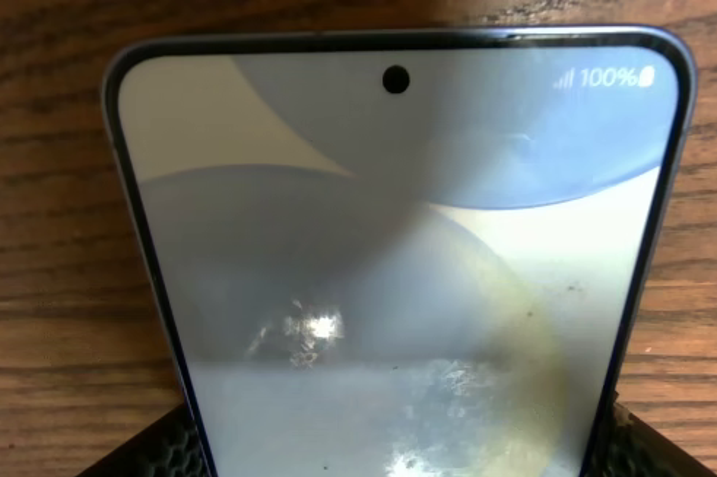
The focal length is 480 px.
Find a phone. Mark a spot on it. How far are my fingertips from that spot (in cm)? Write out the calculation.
Where the fingertips would meet: at (379, 431), depth ≈ 9.5 cm
Phone: at (397, 184), depth ≈ 6.4 cm
Forward = object depth - fingertip depth = 6.4 - 9.5 = -3.1 cm
Right of the fingertips ≈ 0.3 cm
Down from the fingertips ≈ -4.4 cm
Straight-line distance = √(forward² + right² + down²) = √((-3.1)² + 0.3² + (-4.4)²) = 5.4 cm
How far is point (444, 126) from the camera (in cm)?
6.0
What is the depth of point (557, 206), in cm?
6.5
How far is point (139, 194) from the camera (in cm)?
6.6
